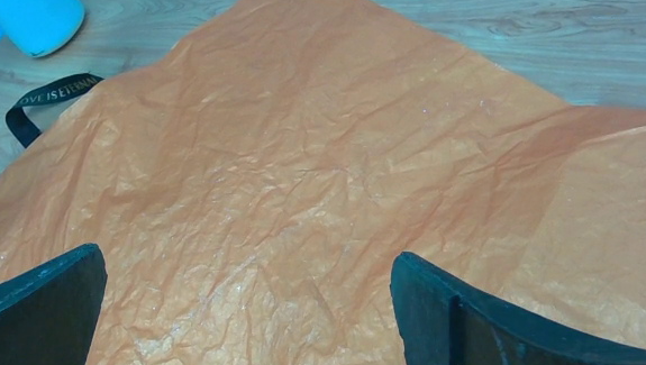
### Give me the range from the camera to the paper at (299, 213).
approximately 13.0 in

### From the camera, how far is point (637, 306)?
approximately 8.6 in

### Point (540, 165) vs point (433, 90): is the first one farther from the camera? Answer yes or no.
no

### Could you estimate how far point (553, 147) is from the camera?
approximately 11.3 in

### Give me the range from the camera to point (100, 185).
approximately 15.8 in

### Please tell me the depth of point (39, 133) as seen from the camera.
approximately 19.5 in

